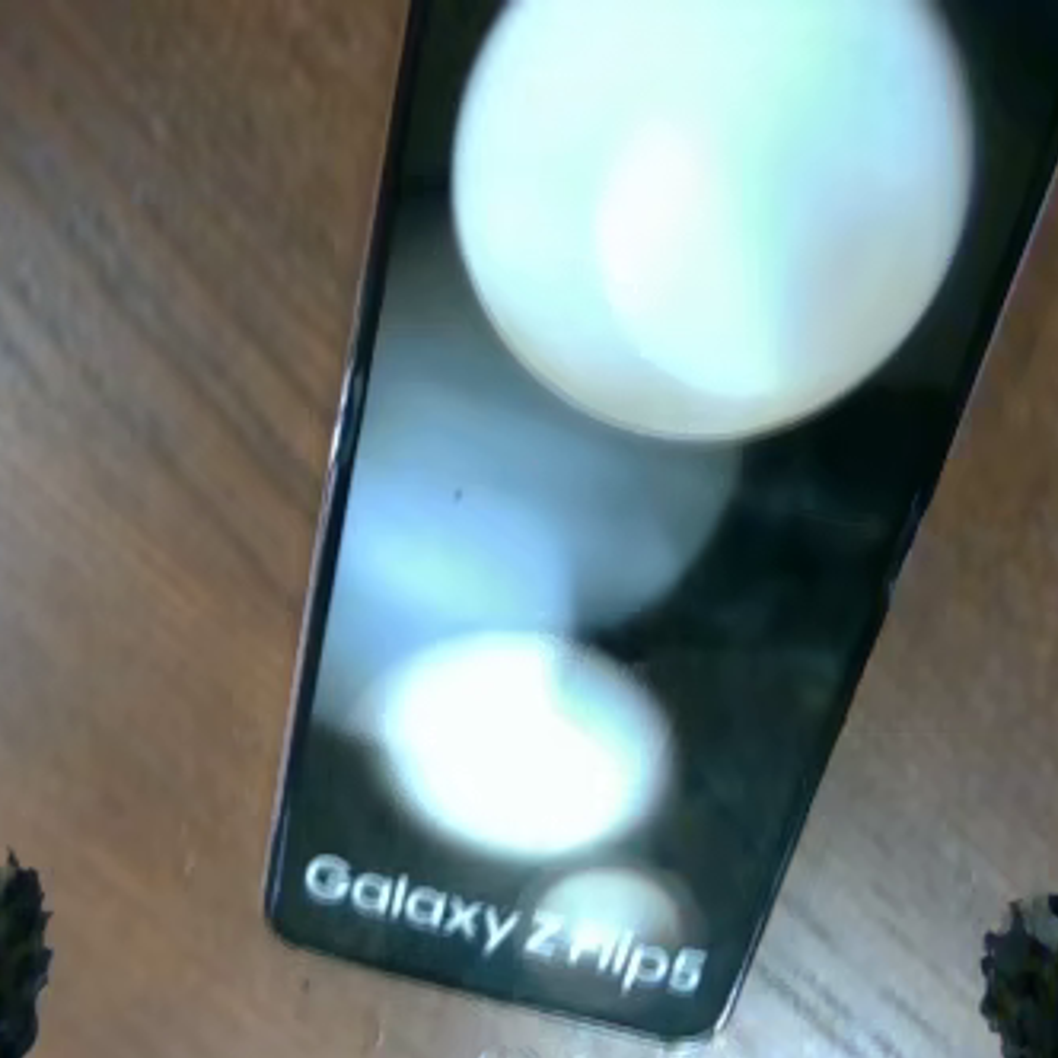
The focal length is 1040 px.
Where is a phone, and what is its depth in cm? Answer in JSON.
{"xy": [718, 186], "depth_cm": 11.7}
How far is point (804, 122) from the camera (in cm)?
11.4
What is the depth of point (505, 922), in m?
0.150
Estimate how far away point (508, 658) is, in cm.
13.6
